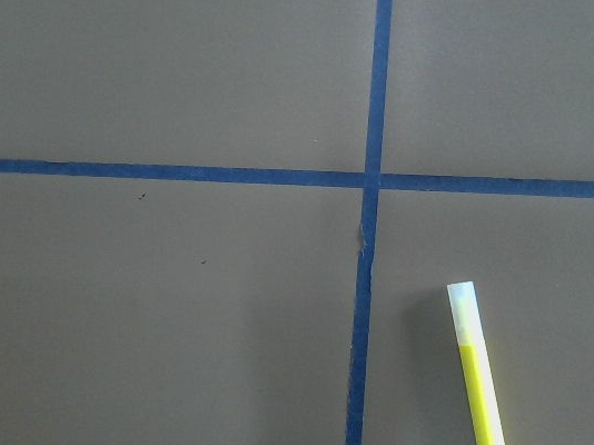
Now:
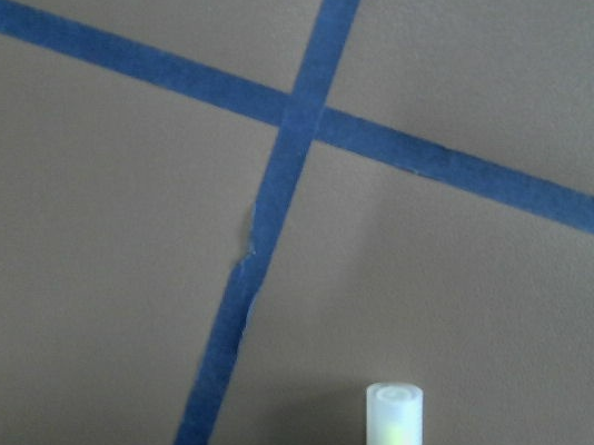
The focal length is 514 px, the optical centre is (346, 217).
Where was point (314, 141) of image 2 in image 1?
[380, 190]
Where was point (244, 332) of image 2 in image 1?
[371, 282]
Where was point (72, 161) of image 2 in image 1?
[278, 227]
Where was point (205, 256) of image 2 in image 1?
[345, 252]
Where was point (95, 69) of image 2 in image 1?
[279, 186]
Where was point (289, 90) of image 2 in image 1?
[363, 171]
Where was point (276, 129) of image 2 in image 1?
[362, 189]
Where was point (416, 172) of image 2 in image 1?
[428, 190]
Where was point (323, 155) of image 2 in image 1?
[385, 194]
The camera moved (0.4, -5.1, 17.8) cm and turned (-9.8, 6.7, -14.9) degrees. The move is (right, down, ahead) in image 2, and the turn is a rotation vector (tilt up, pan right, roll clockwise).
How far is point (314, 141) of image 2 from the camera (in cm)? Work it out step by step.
In image 1: (380, 190)
Lens distortion: small
With the camera's turn undone = (380, 190) rotated by (9.8, -6.7, 14.9) degrees = (338, 103)
Disparity in y = 103 - 141 = -38 px
Pixels from centre = 103 - 217 = -114 px
Depth = (focal length * move down - pixels from centre * move ahead) / disparity = (514 * (-5.1) - (-114) * 17.8) / (-38) = (-2621.4 - (-2029.2)) / (-38) = -592.2 / (-38) = 15.6 cm
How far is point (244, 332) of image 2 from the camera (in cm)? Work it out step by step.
In image 1: (371, 282)
Lens distortion: small
With the camera's turn undone = (371, 282) rotated by (9.8, -6.7, 14.9) degrees = (305, 191)
Disparity in y = 191 - 332 = -141 px
Pixels from centre = 191 - 217 = -26 px
Depth = (focal length * move down - pixels from centre * move ahead) / disparity = (514 * (-5.1) - (-26) * 17.8) / (-141) = (-2621.4 - (-462.8)) / (-141) = -2158.6 / (-141) = 15.3 cm
